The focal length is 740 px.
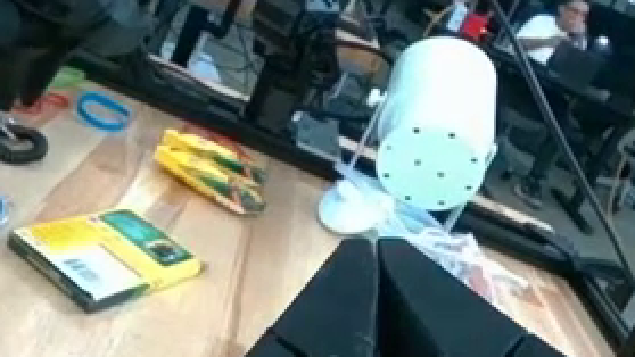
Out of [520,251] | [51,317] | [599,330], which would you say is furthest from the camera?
[520,251]

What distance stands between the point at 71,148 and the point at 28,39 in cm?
9.6

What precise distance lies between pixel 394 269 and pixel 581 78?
4.089 m

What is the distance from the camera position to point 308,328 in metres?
0.077

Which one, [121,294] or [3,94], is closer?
[121,294]

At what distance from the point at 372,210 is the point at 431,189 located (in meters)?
0.055

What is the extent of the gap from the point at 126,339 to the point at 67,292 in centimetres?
4.4

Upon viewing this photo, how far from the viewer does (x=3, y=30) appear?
49.4 cm

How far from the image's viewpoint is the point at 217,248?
538 millimetres

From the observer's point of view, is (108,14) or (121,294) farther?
(108,14)

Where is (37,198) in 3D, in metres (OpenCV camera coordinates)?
(-0.186, 0.013, 0.494)

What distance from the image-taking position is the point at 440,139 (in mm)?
620

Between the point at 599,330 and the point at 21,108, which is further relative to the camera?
the point at 599,330

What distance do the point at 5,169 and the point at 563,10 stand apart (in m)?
3.758

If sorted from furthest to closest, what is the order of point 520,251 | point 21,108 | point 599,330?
1. point 520,251
2. point 599,330
3. point 21,108

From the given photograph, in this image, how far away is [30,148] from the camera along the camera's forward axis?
53.8 centimetres

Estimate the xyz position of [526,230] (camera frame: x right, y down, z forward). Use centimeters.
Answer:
(24.1, 5.9, 85.7)

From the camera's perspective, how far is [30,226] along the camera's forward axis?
0.461 meters

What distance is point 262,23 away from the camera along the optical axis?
2.375 ft

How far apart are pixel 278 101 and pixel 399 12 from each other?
10.686ft

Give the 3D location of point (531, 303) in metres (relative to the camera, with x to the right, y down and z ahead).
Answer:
(0.203, 0.118, 0.708)

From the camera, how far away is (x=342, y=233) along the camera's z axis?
2.158ft

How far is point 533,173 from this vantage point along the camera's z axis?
12.771 ft
